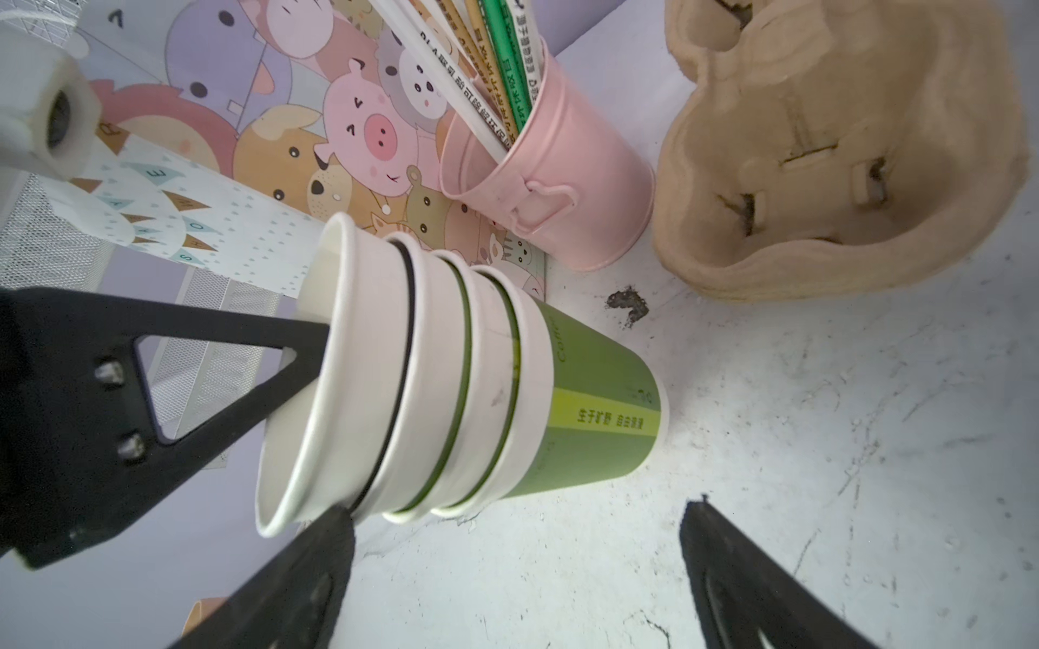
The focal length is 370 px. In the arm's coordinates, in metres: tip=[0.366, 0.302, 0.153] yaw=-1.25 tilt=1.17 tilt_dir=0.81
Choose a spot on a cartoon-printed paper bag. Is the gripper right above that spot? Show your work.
Cartoon-printed paper bag: pixel (282, 112)
Going straight down, the gripper lands at: (717, 518)
Offset right in the picture ≈ -0.076 m
Offset up in the picture ≈ 0.161 m
Picture right, in the arm's axes = (cos(yaw), sin(yaw)) = (cos(-1.25), sin(-1.25)) = (0.315, -0.949)
Picture up, in the arm's axes = (-sin(yaw), cos(yaw)) = (0.949, 0.315)
Move = offset right · picture right + offset up · picture up = -0.076 · (0.315, -0.949) + 0.161 · (0.949, 0.315) = (0.129, 0.123) m
Goal = tip + move = (0.366, 0.302) + (0.129, 0.123) = (0.495, 0.425) m
Distance to move = √(0.129² + 0.123²) = 0.178 m
Lined up (within 0.02 m)? 0.178 ≥ 0.02, so no
